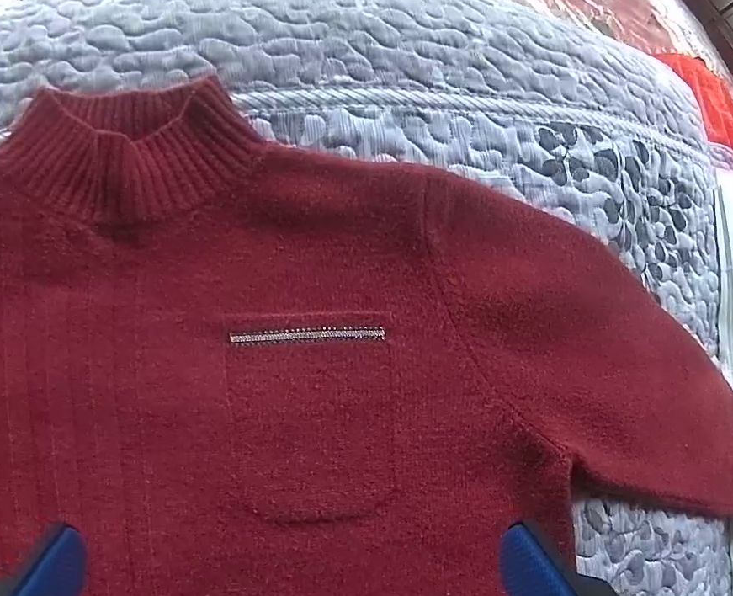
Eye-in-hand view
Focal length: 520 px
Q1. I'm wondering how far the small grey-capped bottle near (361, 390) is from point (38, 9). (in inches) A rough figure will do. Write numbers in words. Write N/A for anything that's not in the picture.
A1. N/A

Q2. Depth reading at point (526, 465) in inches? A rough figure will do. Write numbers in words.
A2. eleven inches

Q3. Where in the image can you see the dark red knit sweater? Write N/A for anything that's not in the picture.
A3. (167, 393)

